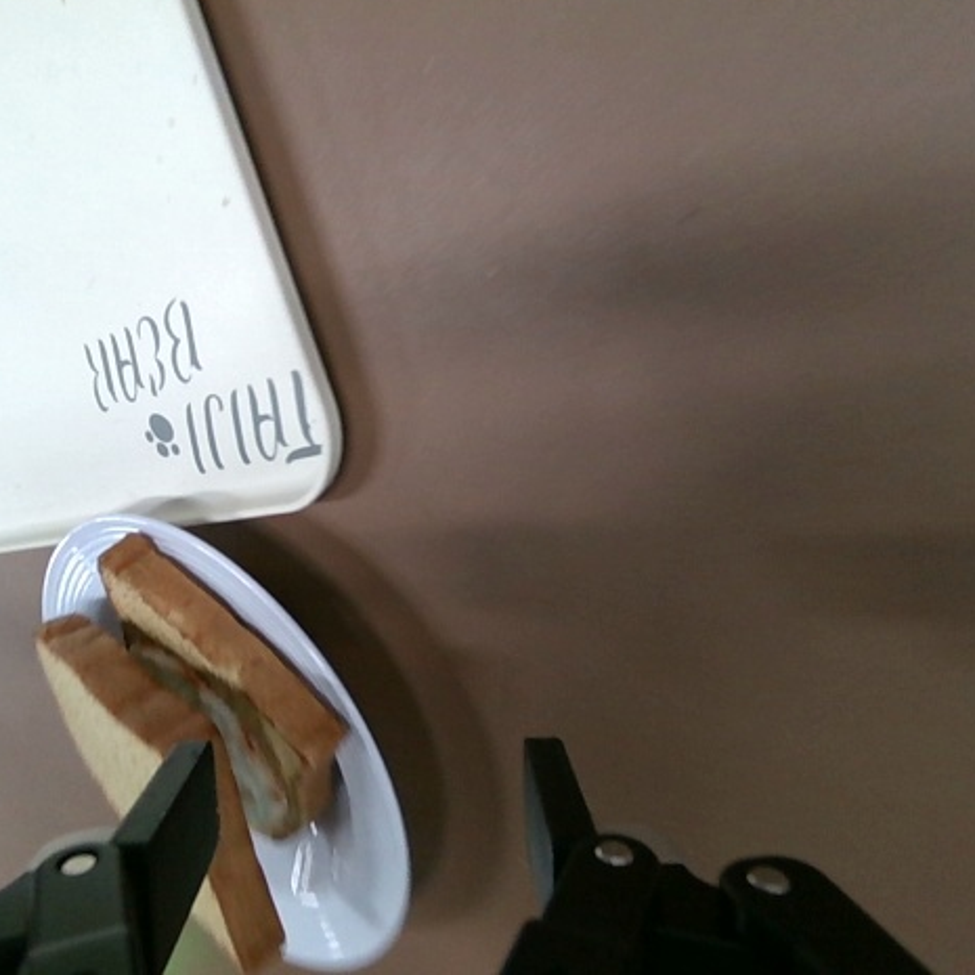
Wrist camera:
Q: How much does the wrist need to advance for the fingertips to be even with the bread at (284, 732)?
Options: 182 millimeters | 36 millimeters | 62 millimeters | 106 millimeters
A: 106 millimeters
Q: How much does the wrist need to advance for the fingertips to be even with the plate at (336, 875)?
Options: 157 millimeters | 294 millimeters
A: 157 millimeters
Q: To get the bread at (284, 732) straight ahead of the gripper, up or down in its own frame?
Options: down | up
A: down
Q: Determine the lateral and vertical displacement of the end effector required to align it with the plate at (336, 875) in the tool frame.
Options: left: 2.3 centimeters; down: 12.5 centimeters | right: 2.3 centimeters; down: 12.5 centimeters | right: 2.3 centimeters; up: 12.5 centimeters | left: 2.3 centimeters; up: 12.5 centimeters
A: left: 2.3 centimeters; down: 12.5 centimeters
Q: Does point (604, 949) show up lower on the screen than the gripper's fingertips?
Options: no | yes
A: yes
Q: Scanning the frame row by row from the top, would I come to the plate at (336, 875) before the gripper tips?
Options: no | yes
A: no
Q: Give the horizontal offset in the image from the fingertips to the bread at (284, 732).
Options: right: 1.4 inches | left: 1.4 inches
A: left: 1.4 inches
